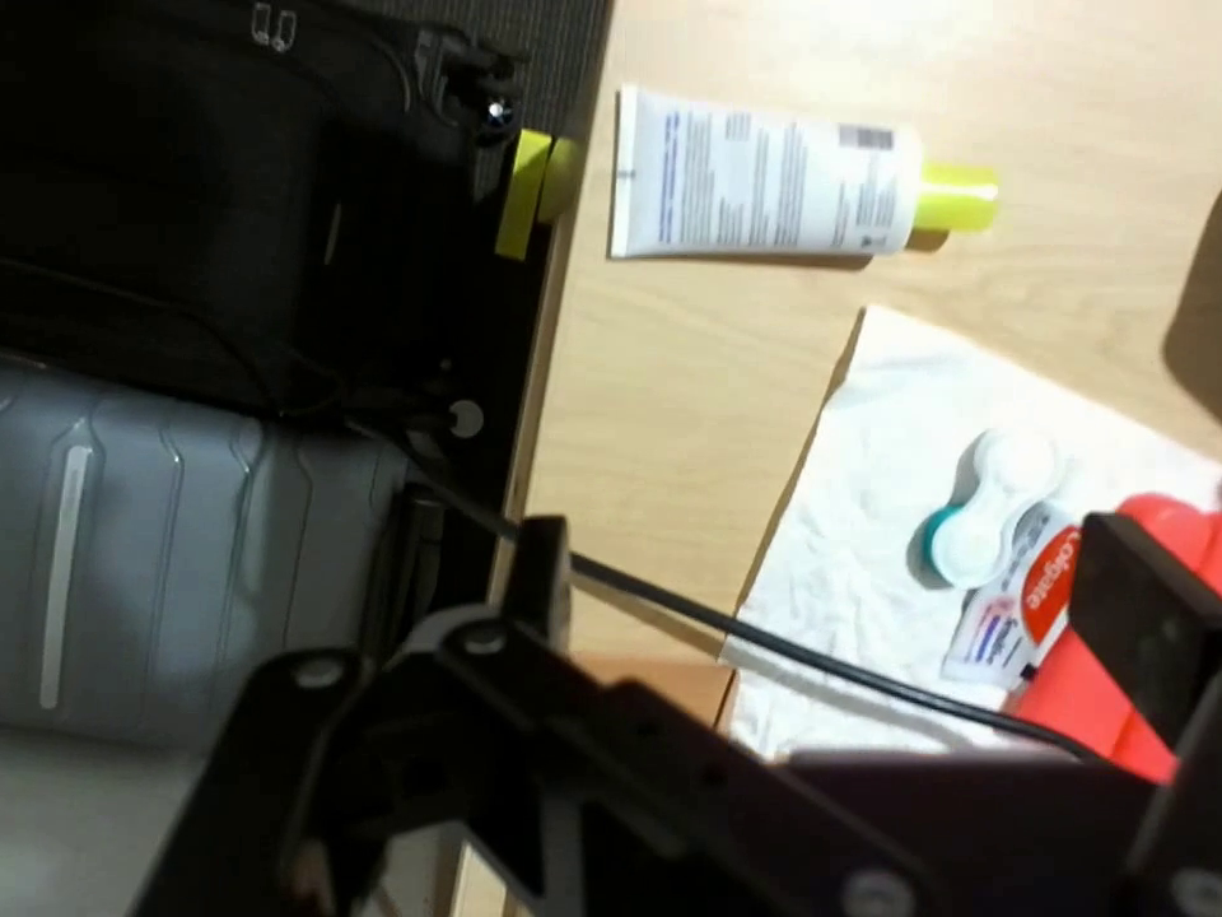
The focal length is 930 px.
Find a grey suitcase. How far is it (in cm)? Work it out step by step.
Location: (106, 539)
Opposite edges: (43, 728), (125, 387)
Size in pixels = √((125 - 43)² + (728 - 387)²) = 351 px
Actual size ≈ 34.0 cm
Distance = focal length × actual size / size in pixels = 930 × 34.0 / 351 = 90.1 cm
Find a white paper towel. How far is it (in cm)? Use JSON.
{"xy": [927, 392], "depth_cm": 34.6}
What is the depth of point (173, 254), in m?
0.778
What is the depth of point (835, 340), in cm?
33.8
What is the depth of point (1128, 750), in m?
0.376
